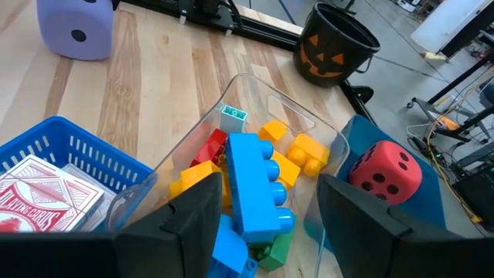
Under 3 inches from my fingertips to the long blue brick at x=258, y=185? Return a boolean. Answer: False
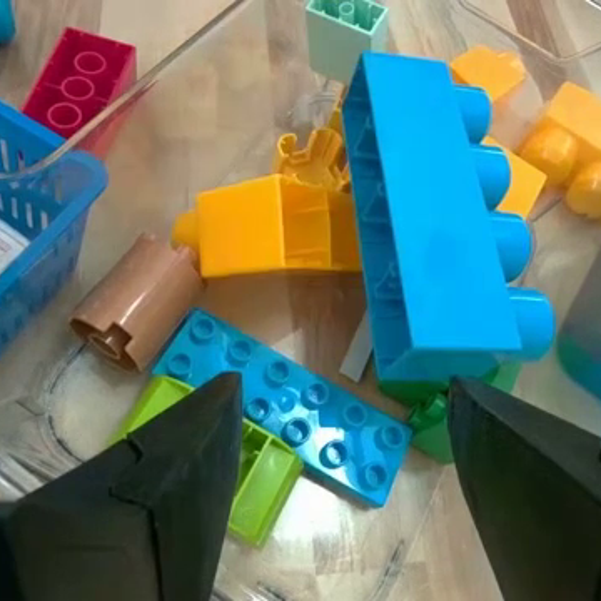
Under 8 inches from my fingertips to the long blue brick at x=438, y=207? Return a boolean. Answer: True
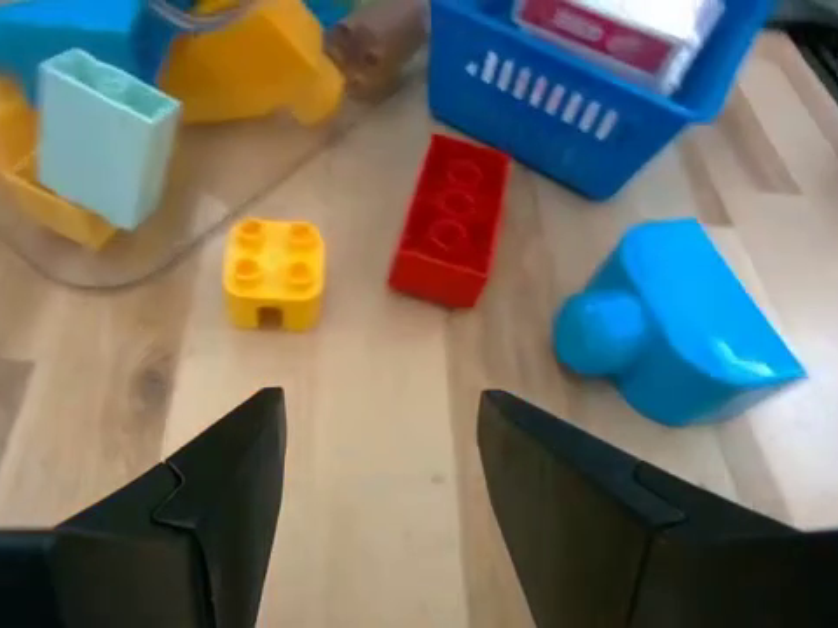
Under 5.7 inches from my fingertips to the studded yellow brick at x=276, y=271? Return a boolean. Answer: True
